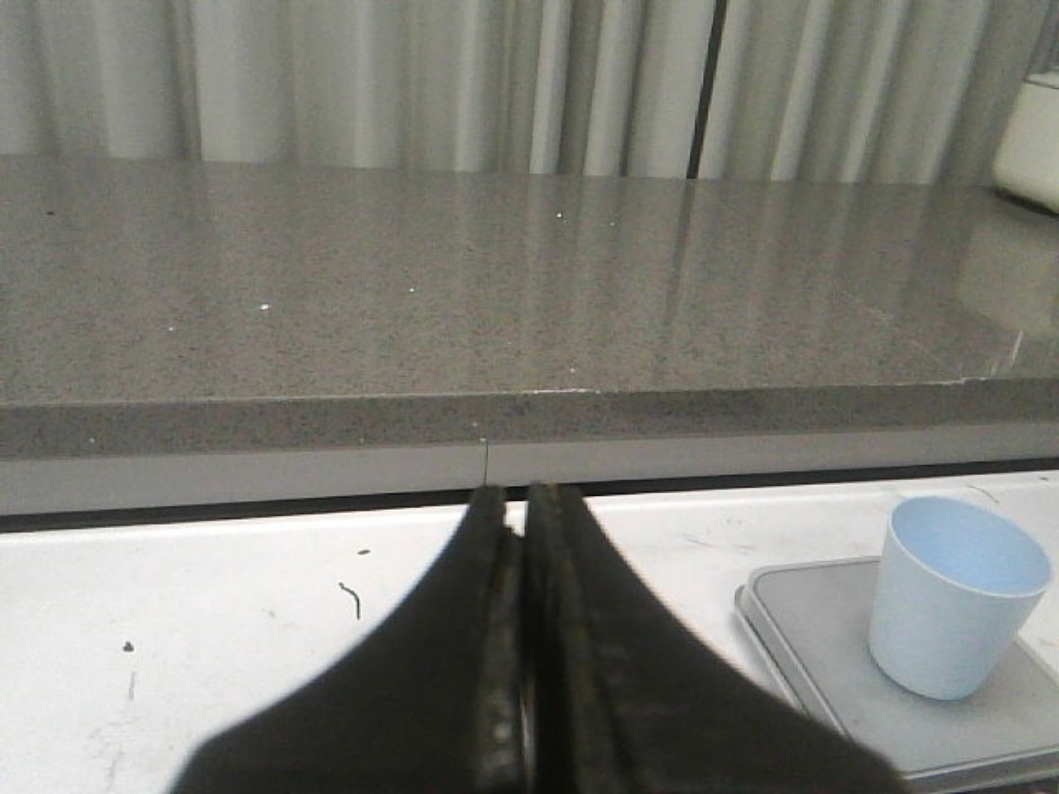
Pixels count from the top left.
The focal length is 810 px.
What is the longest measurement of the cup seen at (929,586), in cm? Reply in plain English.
The object referred to as the cup seen at (929,586) is roughly 10cm long.
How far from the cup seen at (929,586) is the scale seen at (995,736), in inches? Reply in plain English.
Going straight from the scale seen at (995,736) to the cup seen at (929,586) covers 4in.
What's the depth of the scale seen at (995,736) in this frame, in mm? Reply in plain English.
The scale seen at (995,736) sits 402mm from the camera.
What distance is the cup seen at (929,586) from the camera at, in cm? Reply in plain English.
The cup seen at (929,586) sits 39cm from the camera.
